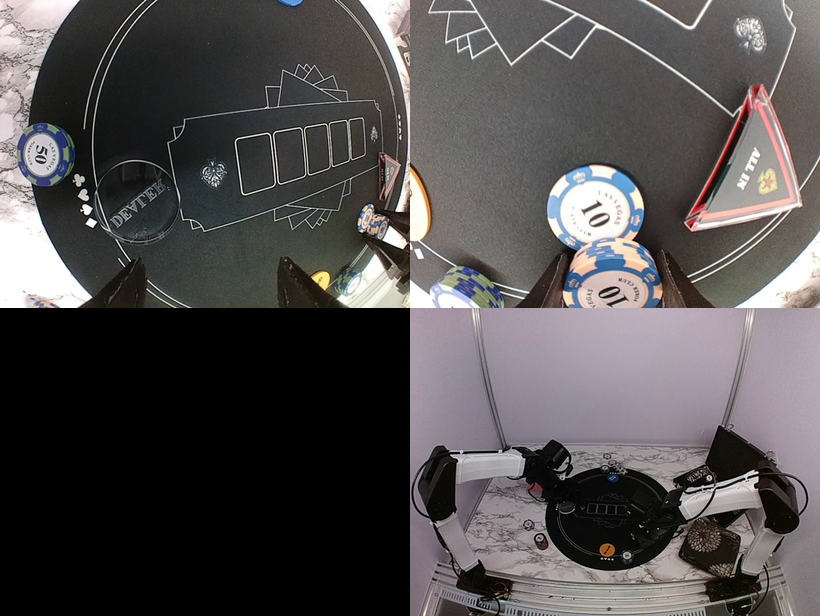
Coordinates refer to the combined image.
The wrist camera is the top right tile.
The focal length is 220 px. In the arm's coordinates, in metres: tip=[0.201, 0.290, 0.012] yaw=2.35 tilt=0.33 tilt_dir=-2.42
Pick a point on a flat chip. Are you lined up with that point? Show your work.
Flat chip: pixel (595, 207)
Going straight down, the gripper lands at: (612, 264)
Error right in the picture ≈ -0.006 m
Error up in the picture ≈ 0.031 m
Picture right, in the arm's axes = (cos(yaw), sin(yaw)) = (cos(2.35), sin(2.35)) = (-0.703, 0.711)
Picture up, in the arm's axes = (-sin(yaw), cos(yaw)) = (-0.711, -0.703)
Move = error right * picture right + error up * picture up = -0.006 * (-0.703, 0.711) + 0.031 * (-0.711, -0.703) = (-0.018, -0.026) m
Target = tip + move = (0.201, 0.290) + (-0.018, -0.026) = (0.183, 0.264) m
Distance to move = sqrt((-0.018)^2 + (-0.026)^2) = 0.032 m
Lined up (within 0.02 m)? 0.032 >= 0.02, so no
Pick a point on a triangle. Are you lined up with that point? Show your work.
Triangle: pixel (750, 170)
Going straight down, the gripper lands at: (612, 264)
Error right in the picture ≈ 0.059 m
Error up in the picture ≈ 0.044 m
Picture right, in the arm's axes = (cos(yaw), sin(yaw)) = (cos(2.35), sin(2.35)) = (-0.703, 0.711)
Picture up, in the arm's axes = (-sin(yaw), cos(yaw)) = (-0.711, -0.703)
Move = error right * picture right + error up * picture up = 0.059 * (-0.703, 0.711) + 0.044 * (-0.711, -0.703) = (-0.073, 0.011) m
Target = tip + move = (0.201, 0.290) + (-0.073, 0.011) = (0.128, 0.301) m
Distance to move = sqrt((-0.073)^2 + 0.011^2) = 0.074 m
Lined up (within 0.02 m)? 0.074 >= 0.02, so no
